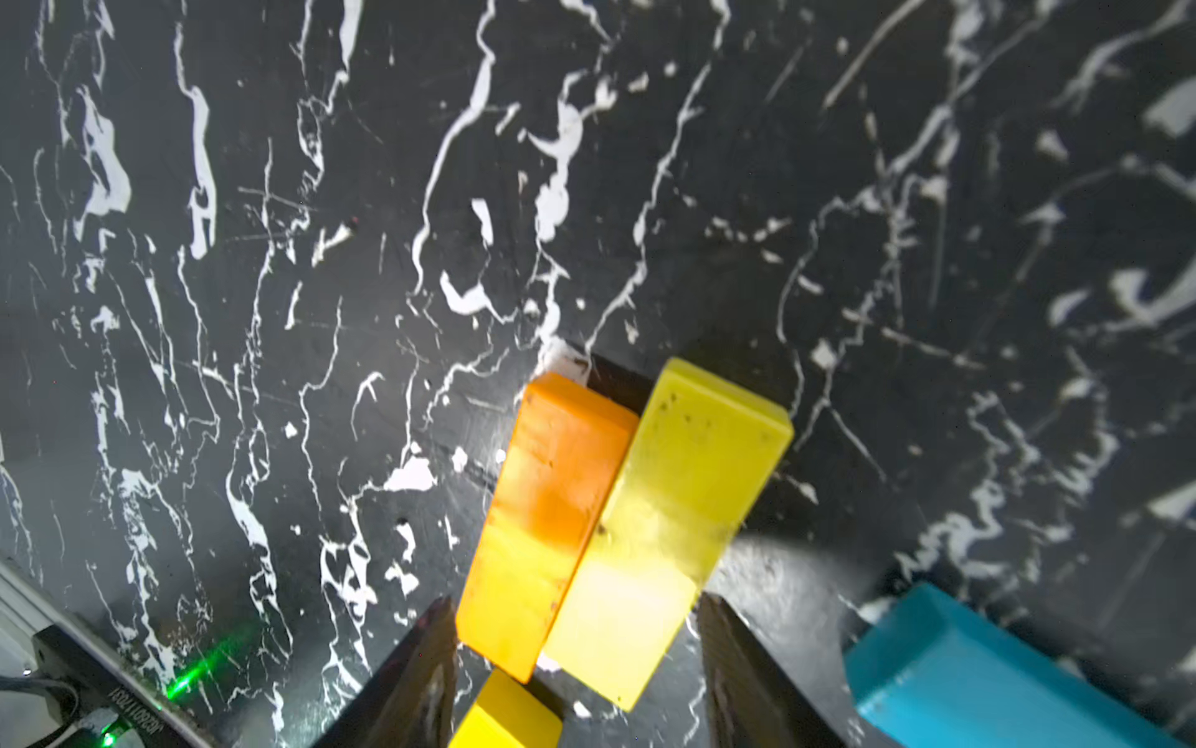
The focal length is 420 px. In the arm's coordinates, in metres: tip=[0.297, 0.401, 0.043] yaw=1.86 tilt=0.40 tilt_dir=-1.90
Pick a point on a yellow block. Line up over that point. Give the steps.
Yellow block: pixel (712, 437)
Spot straight below the gripper: (600, 579)
Error right in the picture ≈ 0.025 m
Error up in the picture ≈ 0.038 m
Picture right, in the arm's axes = (cos(yaw), sin(yaw)) = (cos(1.86), sin(1.86)) = (-0.285, 0.958)
Picture up, in the arm's axes = (-sin(yaw), cos(yaw)) = (-0.958, -0.285)
Move = error right * picture right + error up * picture up = 0.025 * (-0.285, 0.958) + 0.038 * (-0.958, -0.285) = (-0.044, 0.013) m
New position = tip + move = (0.297, 0.401) + (-0.044, 0.013) = (0.253, 0.414) m
Distance to move = sqrt((-0.044)^2 + 0.013^2) = 0.046 m
Lined up before the move (within 0.02 m)? 0.046 >= 0.02, so no
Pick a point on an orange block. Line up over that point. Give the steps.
Orange block: pixel (575, 432)
Spot straight below the gripper: (600, 579)
Error right in the picture ≈ -0.006 m
Error up in the picture ≈ 0.036 m
Picture right, in the arm's axes = (cos(yaw), sin(yaw)) = (cos(1.86), sin(1.86)) = (-0.285, 0.958)
Picture up, in the arm's axes = (-sin(yaw), cos(yaw)) = (-0.958, -0.285)
Move = error right * picture right + error up * picture up = -0.006 * (-0.285, 0.958) + 0.036 * (-0.958, -0.285) = (-0.033, -0.016) m
New position = tip + move = (0.297, 0.401) + (-0.033, -0.016) = (0.264, 0.385) m
Distance to move = sqrt((-0.033)^2 + (-0.016)^2) = 0.037 m
Lined up before the move (within 0.02 m)? 0.037 >= 0.02, so no
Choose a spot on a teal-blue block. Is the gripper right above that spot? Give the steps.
Teal-blue block: pixel (949, 684)
Spot straight below the gripper: (600, 579)
Error right in the picture ≈ 0.075 m
Error up in the picture ≈ -0.005 m
Picture right, in the arm's axes = (cos(yaw), sin(yaw)) = (cos(1.86), sin(1.86)) = (-0.285, 0.958)
Picture up, in the arm's axes = (-sin(yaw), cos(yaw)) = (-0.958, -0.285)
Move = error right * picture right + error up * picture up = 0.075 * (-0.285, 0.958) + (-0.005) * (-0.958, -0.285) = (-0.017, 0.073) m
New position = tip + move = (0.297, 0.401) + (-0.017, 0.073) = (0.280, 0.474) m
Distance to move = sqrt((-0.017)^2 + 0.073^2) = 0.075 m
Lined up (within 0.02 m)? 0.075 >= 0.02, so no
